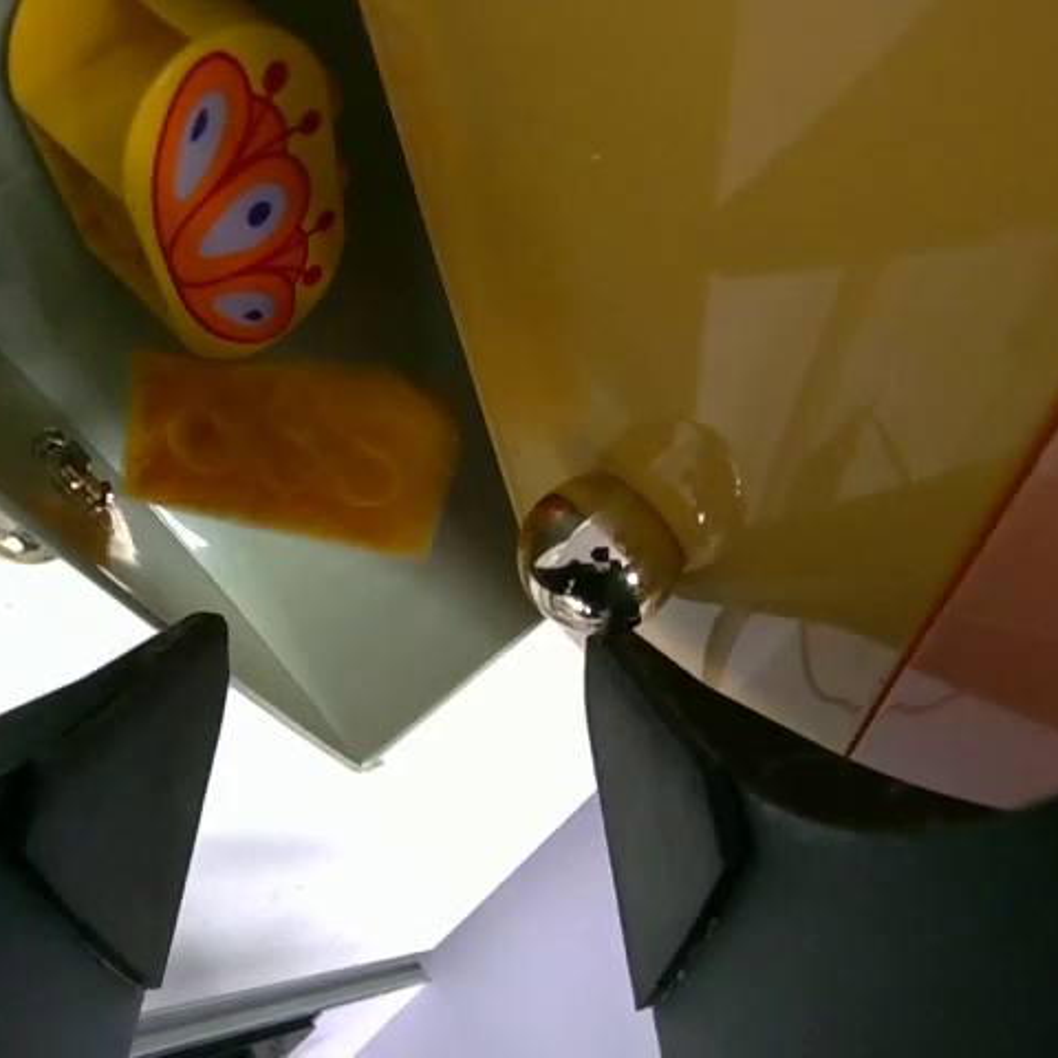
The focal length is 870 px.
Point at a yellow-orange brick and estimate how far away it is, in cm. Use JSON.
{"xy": [294, 452], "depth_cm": 16.6}
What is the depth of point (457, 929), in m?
0.850
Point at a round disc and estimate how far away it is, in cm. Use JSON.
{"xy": [219, 188], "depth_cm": 13.3}
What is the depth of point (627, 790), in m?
0.114
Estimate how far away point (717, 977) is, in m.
0.079
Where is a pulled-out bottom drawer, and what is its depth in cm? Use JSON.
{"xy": [373, 631], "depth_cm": 22.9}
